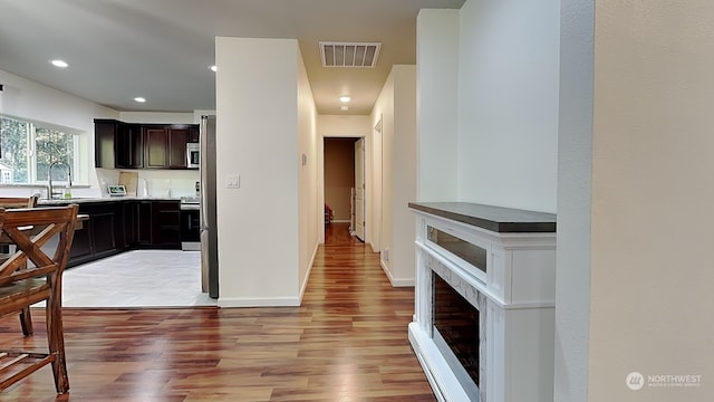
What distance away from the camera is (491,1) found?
2043 mm

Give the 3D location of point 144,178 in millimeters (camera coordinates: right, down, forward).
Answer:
(-3837, -413, 6449)

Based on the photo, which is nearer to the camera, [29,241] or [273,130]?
[29,241]

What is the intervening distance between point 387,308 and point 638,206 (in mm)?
2576

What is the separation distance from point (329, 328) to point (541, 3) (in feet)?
7.80

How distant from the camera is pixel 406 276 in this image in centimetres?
386

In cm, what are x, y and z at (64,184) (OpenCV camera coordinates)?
(-428, -24, 521)

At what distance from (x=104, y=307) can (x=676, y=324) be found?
3.83m

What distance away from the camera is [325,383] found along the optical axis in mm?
1969

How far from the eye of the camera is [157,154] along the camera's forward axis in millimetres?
6242

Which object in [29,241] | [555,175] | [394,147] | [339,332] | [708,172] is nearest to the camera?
[708,172]

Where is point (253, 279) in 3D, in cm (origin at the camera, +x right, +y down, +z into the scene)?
(-92, 70, 319)

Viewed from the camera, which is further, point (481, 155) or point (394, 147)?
point (394, 147)

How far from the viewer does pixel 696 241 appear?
79 centimetres

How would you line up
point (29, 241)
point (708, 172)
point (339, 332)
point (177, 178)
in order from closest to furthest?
point (708, 172)
point (29, 241)
point (339, 332)
point (177, 178)

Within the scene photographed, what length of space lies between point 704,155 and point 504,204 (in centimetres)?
107

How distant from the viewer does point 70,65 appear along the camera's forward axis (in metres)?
3.85

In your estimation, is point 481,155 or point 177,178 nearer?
point 481,155

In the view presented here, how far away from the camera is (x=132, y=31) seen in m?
2.94

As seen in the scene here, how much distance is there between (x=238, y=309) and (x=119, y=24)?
2.49 meters

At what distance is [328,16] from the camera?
8.71 ft

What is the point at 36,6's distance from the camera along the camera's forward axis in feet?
8.36

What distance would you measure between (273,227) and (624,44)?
9.26ft
